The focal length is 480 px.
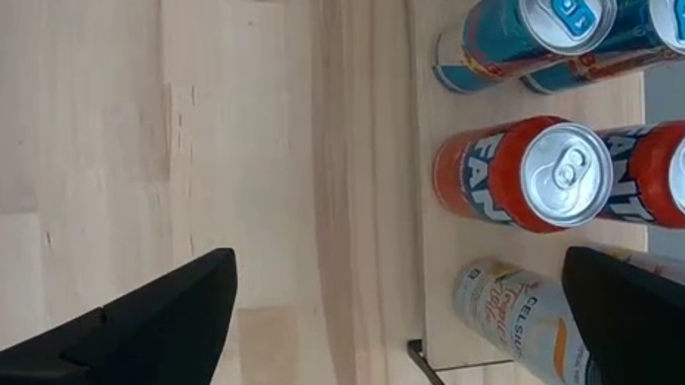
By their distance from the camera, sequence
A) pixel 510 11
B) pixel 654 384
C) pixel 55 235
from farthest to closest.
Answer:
pixel 55 235
pixel 510 11
pixel 654 384

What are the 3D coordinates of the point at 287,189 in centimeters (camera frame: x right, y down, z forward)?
(-4.4, -0.3, 38.8)

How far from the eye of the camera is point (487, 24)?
25.8 centimetres

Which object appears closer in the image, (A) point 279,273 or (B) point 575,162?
(B) point 575,162

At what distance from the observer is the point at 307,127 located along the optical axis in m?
0.389

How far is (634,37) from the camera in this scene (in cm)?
25.1

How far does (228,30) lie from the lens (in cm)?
37.5

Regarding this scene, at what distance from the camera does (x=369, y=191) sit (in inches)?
15.73

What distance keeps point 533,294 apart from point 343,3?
0.266 metres

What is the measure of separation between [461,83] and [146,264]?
27.1cm

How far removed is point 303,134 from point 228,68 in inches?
3.06

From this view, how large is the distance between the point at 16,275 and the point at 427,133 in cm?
32.1

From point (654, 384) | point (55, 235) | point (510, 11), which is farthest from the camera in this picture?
point (55, 235)

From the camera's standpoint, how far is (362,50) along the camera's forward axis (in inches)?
15.47

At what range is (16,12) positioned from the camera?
0.350 m

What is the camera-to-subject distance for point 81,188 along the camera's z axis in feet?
1.191

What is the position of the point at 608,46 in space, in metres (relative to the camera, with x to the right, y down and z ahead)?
(0.153, -0.084, 0.267)

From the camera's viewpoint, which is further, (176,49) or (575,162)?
(176,49)

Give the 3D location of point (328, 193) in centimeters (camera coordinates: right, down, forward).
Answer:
(-1.1, 0.1, 39.4)

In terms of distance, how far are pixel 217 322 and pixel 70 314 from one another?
0.330 meters

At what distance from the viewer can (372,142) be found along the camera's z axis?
0.398 meters

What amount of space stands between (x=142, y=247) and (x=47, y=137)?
0.344ft

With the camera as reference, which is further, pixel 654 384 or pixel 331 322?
pixel 331 322
